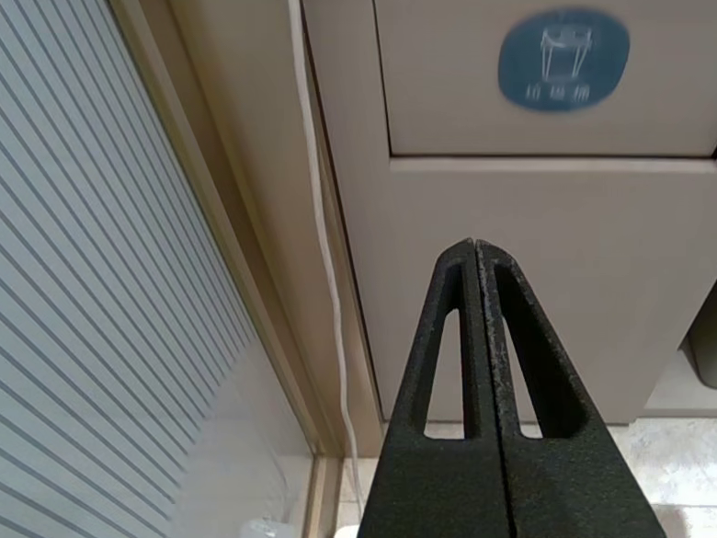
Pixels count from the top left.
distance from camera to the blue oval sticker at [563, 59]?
46.1cm.
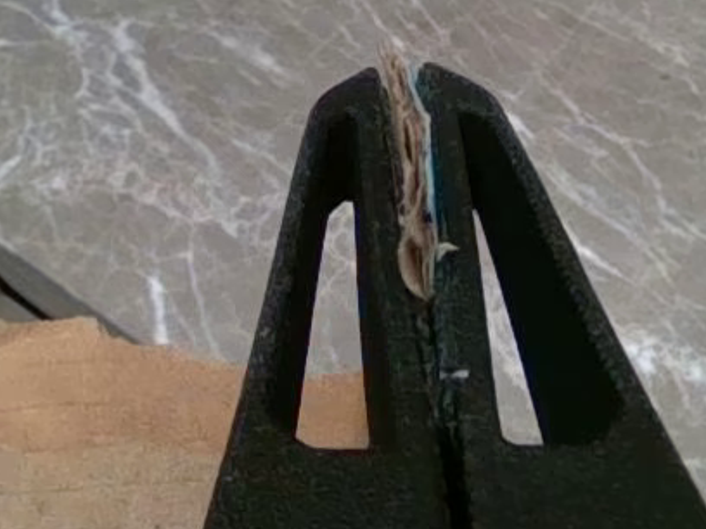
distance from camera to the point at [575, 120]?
35.3cm.
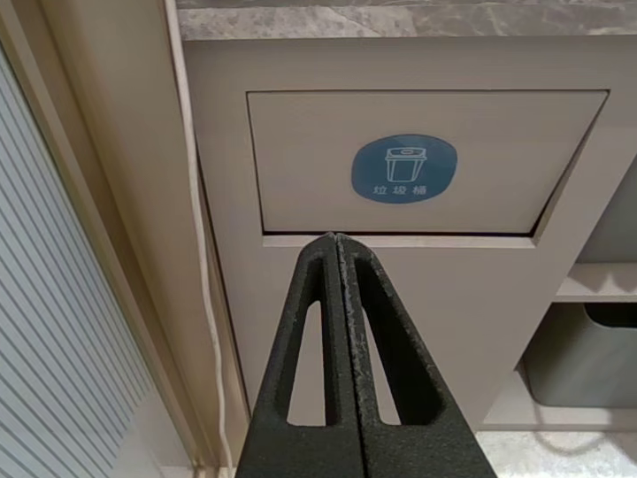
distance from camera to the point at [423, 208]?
62.7cm.
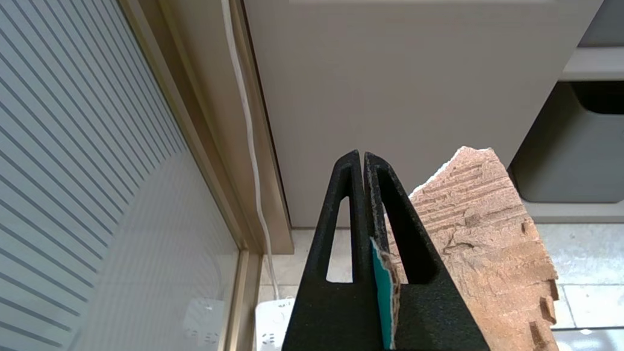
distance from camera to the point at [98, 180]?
32.7cm.
